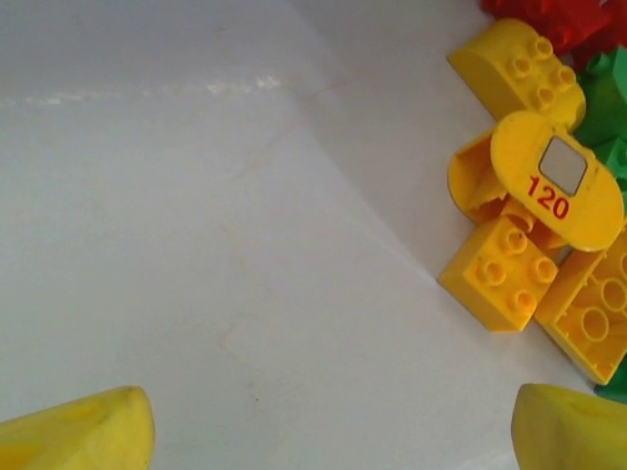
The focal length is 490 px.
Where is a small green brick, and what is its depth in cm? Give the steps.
Pixel: (625, 88)
Edges: (619, 136), (625, 47)
Span in the image = √((625 - 619)² + (136 - 47)²) = 89 px
Actual span ≈ 3.8 cm
Distance = focal length · actual span / span in the image = 490 · 3.8 / 89 = 20.9 cm
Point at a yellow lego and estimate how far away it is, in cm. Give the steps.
Pixel: (507, 65)
Edges: (488, 110), (556, 56)
Span in the image = √((556 - 488)² + (110 - 56)²) = 87 px
Actual span ≈ 3.6 cm
Distance = focal length · actual span / span in the image = 490 · 3.6 / 87 = 20.3 cm
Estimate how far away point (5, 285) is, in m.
0.151
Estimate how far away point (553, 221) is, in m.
0.178
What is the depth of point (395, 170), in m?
0.200
